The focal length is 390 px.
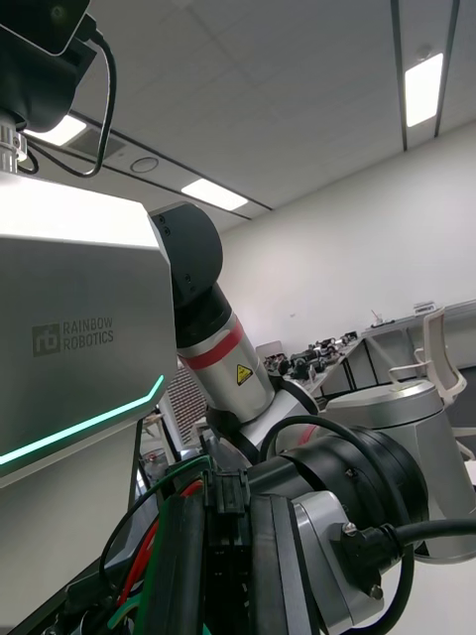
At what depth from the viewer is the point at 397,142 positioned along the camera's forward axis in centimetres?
429.7

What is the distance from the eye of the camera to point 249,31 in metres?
2.202

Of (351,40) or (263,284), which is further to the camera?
(263,284)

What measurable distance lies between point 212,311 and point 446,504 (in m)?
0.267

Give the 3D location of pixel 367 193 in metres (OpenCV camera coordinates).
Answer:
(1.637, -1.513, 4.712)

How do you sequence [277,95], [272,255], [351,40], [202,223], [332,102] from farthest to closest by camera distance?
[272,255] > [332,102] > [277,95] > [351,40] > [202,223]

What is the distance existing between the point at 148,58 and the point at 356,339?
3445mm

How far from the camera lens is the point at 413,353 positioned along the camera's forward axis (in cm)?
437.8

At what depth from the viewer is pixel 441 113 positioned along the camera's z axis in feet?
12.869

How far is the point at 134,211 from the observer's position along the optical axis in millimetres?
288

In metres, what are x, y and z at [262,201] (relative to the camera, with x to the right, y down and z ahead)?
(0.379, -1.484, 4.957)

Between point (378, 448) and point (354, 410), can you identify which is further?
point (354, 410)

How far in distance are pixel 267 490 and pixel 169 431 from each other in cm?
350.3

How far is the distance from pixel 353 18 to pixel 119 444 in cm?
292.4

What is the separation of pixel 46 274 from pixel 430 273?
4806 mm

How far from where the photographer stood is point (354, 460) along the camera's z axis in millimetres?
225

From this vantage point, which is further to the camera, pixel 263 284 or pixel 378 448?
pixel 263 284

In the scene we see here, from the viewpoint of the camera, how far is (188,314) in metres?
0.411

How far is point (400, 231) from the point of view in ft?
14.880

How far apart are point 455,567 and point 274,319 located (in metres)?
4.767

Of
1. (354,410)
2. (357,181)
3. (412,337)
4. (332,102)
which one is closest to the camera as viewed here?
(354,410)

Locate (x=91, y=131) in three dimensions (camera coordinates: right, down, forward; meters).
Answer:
(-0.970, -1.291, 2.667)

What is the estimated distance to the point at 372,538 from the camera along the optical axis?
0.419 feet
